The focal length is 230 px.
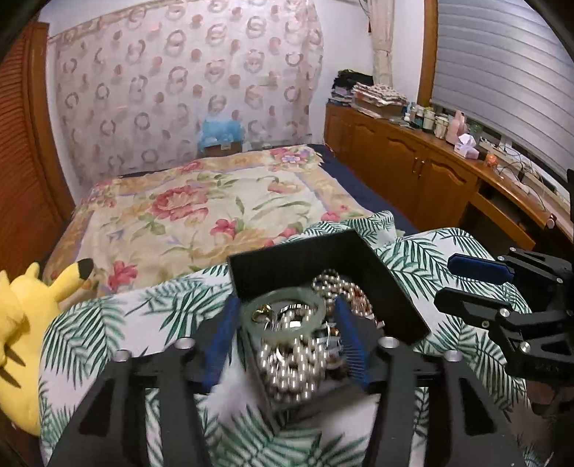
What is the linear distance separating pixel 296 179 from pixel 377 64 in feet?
4.78

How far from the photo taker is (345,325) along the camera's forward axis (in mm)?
94

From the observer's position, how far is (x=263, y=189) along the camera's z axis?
0.96 meters

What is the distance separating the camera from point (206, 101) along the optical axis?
5.030ft

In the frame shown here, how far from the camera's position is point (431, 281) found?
0.788 ft

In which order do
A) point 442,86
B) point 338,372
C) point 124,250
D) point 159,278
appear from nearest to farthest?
point 338,372 → point 159,278 → point 124,250 → point 442,86

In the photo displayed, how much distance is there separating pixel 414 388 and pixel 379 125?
5.541ft

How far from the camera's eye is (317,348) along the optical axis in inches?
6.01

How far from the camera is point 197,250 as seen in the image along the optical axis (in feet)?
2.12

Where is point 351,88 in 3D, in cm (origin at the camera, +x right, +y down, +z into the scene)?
(54.7, -124.0, 158.7)

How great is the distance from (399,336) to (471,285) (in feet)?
0.58

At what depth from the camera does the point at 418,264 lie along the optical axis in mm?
260

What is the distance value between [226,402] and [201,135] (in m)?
1.93

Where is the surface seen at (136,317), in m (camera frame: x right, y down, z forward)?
(-0.159, 0.087, 0.189)

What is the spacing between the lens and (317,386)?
0.426 feet

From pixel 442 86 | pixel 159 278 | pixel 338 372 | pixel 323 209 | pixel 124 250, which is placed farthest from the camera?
pixel 442 86

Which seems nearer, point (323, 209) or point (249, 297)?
point (249, 297)

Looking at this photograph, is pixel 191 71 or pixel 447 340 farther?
pixel 191 71

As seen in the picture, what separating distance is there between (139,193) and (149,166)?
897 millimetres

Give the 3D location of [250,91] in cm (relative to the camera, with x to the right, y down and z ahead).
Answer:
(-30.4, -118.3, 160.0)

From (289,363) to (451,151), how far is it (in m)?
1.36

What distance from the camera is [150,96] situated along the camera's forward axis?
1286 mm

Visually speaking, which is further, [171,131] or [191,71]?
[171,131]
